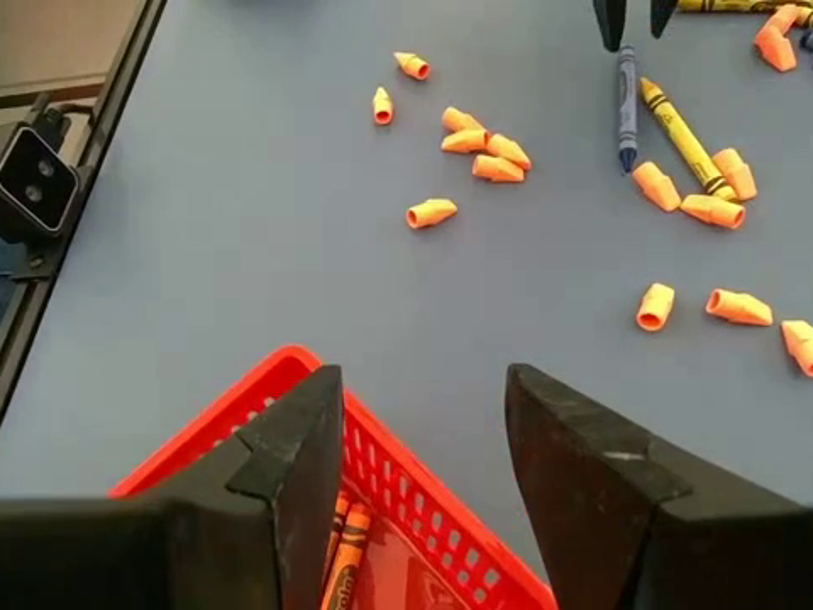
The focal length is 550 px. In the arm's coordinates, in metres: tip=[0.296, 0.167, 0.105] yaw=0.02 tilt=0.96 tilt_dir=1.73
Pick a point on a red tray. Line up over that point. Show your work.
Red tray: at (437, 566)
Going straight down, the gripper lands at: (451, 474)
Error right in the image ≈ -0.009 m
Error up in the image ≈ -0.017 m
Image right, in the arm's axes = (cos(yaw), sin(yaw)) = (cos(0.02), sin(0.02)) = (1.000, 0.020)
Image up, in the arm's axes = (-sin(yaw), cos(yaw)) = (-0.020, 1.000)
Move = error right × image right + error up × image up = -0.009 × (1.000, 0.020) + (-0.017) × (-0.020, 1.000) = (-0.009, -0.017) m
Target = tip + move = (0.296, 0.167) + (-0.009, -0.017) = (0.287, 0.150) m
Distance to move = √((-0.009)² + (-0.017)²) = 0.019 m
Already lined up (within 0.02 m)? 0.019 < 0.02, so yes
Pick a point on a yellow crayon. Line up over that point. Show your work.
Yellow crayon: at (690, 149)
Going straight down, the gripper lands at: (451, 474)
Error right in the image ≈ 0.123 m
Error up in the image ≈ 0.162 m
Image right, in the arm's axes = (cos(yaw), sin(yaw)) = (cos(0.02), sin(0.02)) = (1.000, 0.020)
Image up, in the arm's axes = (-sin(yaw), cos(yaw)) = (-0.020, 1.000)
Move = error right × image right + error up × image up = 0.123 × (1.000, 0.020) + 0.162 × (-0.020, 1.000) = (0.120, 0.164) m
Target = tip + move = (0.296, 0.167) + (0.120, 0.164) = (0.416, 0.331) m
Distance to move = √(0.120² + 0.164²) = 0.203 m
Already lined up (within 0.02 m)? 0.203 ≥ 0.02, so no
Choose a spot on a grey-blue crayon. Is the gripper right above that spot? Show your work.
Grey-blue crayon: at (625, 56)
Going straight down, the gripper lands at: (451, 474)
Error right in the image ≈ 0.115 m
Error up in the image ≈ 0.244 m
Image right, in the arm's axes = (cos(yaw), sin(yaw)) = (cos(0.02), sin(0.02)) = (1.000, 0.020)
Image up, in the arm's axes = (-sin(yaw), cos(yaw)) = (-0.020, 1.000)
Move = error right × image right + error up × image up = 0.115 × (1.000, 0.020) + 0.244 × (-0.020, 1.000) = (0.110, 0.246) m
Target = tip + move = (0.296, 0.167) + (0.110, 0.246) = (0.406, 0.413) m
Distance to move = √(0.110² + 0.246²) = 0.269 m
Lined up (within 0.02 m)? 0.269 ≥ 0.02, so no
